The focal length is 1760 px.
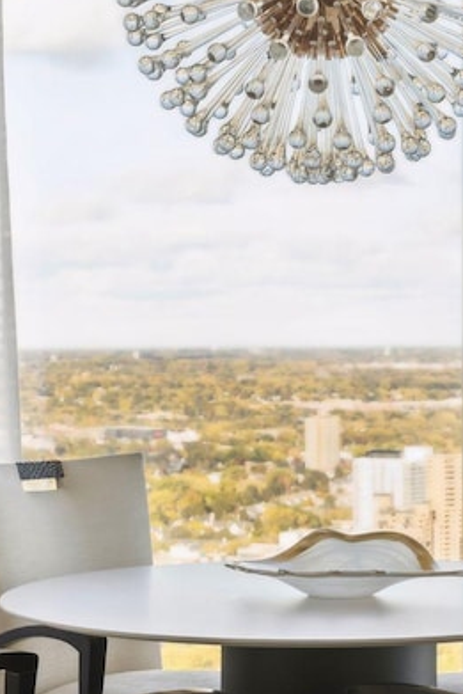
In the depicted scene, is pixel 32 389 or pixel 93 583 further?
pixel 32 389

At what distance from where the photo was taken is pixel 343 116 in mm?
3245

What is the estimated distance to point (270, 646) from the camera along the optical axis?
2681 millimetres

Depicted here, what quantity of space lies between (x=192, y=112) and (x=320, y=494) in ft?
5.04

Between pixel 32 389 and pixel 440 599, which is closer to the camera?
pixel 440 599

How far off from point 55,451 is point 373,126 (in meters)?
1.66

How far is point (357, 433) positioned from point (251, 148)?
4.41ft

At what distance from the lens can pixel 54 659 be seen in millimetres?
3598

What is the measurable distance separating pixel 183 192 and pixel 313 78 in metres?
1.42

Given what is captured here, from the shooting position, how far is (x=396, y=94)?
10.7 ft

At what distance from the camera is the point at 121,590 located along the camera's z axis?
322cm

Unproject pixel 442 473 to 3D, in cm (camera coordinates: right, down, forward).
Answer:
(54, 32, 447)

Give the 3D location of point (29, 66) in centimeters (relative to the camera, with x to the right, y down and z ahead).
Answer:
(-51, -71, 449)

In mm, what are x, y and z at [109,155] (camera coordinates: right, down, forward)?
(-310, -486, 4485)

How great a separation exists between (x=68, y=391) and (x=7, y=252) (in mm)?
438

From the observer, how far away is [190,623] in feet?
9.14

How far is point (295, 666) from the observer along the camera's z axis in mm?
2994

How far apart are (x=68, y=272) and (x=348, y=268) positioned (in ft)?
2.34

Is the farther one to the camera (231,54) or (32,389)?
(32,389)

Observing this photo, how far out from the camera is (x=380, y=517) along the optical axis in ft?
14.7

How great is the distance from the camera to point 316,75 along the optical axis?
3.10 meters
